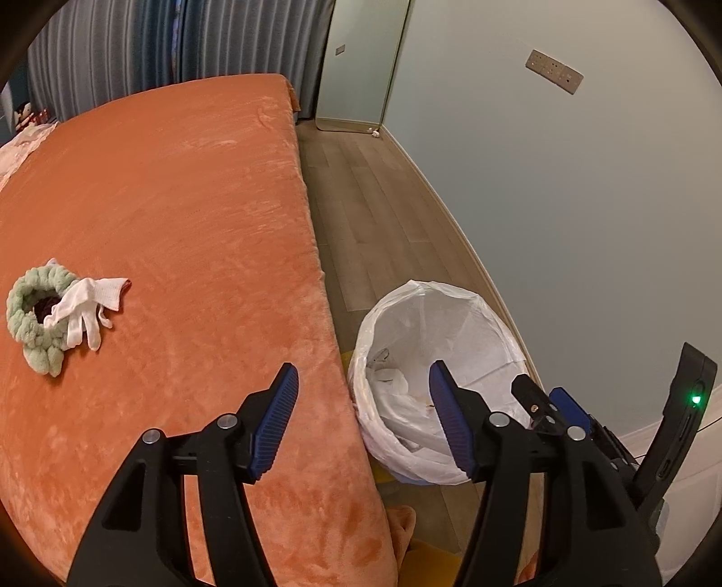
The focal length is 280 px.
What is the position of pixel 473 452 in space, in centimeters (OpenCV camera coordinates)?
(3.4, 4.9, 7.0)

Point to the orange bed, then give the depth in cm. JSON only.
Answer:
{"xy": [181, 203], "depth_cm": 40.2}

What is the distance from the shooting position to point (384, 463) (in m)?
0.292

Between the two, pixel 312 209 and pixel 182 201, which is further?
pixel 312 209

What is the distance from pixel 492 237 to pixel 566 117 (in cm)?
59.6

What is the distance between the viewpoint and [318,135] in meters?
1.628

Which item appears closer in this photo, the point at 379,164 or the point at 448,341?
the point at 448,341

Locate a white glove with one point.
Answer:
[86,307]

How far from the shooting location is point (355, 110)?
1712 mm

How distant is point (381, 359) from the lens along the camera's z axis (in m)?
0.484

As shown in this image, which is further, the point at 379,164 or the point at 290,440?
the point at 379,164

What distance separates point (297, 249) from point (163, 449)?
36.6 centimetres

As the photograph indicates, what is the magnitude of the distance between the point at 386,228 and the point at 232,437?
1.208 meters

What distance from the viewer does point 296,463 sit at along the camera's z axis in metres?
0.240

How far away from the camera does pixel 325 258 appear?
3.415 ft

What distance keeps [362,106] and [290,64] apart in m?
0.625

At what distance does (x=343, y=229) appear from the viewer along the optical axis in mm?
1157

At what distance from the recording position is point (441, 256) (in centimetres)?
120.6

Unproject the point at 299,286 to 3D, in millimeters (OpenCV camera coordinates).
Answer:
(-85, -10, 369)

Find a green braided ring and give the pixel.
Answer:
(32, 325)
